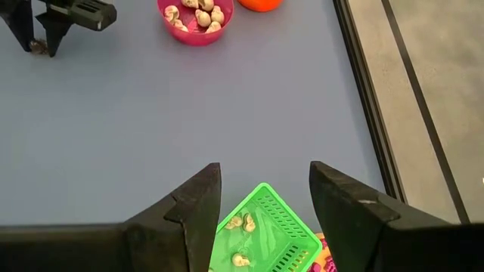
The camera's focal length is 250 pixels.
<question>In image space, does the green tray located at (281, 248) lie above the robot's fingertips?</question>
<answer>No.</answer>
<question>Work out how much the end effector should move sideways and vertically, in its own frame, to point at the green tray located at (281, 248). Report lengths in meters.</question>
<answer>It's 0.047 m to the right and 0.213 m down in the gripper's frame.</answer>
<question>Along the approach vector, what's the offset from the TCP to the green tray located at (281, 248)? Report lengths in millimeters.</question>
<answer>About 173 mm.</answer>
